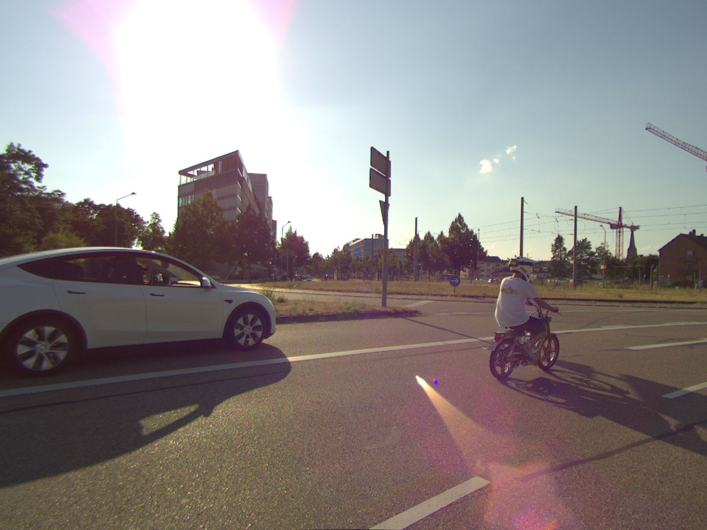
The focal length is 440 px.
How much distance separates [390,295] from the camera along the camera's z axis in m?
21.7

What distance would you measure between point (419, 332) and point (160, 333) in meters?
5.40

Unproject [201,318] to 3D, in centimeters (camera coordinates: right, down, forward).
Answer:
(-241, 81, 690)

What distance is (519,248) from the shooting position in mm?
42745

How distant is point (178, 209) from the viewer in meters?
65.2

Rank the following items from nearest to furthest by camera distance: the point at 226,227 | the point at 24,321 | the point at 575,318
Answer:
1. the point at 24,321
2. the point at 575,318
3. the point at 226,227

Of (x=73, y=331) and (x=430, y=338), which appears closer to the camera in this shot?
(x=73, y=331)

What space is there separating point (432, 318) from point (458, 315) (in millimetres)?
1443

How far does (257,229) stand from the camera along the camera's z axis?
71.2 m

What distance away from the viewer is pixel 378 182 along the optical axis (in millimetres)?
14077

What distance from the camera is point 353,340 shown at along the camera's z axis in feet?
27.4

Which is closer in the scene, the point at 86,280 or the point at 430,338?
the point at 86,280

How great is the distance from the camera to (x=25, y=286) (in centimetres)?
529

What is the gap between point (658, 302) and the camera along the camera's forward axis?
19.3 m

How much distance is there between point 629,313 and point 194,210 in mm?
61369

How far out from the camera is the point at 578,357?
296 inches

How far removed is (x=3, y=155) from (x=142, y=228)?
652 inches

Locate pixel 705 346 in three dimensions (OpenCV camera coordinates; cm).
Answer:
(706, 159, 874)

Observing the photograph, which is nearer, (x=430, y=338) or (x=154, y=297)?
(x=154, y=297)

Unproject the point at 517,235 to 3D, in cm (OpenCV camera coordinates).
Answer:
(1606, -282, 4278)

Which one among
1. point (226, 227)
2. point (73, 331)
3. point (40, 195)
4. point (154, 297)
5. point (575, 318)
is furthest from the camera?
point (40, 195)

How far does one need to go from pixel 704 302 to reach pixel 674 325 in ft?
34.3

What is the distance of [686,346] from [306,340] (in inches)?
302
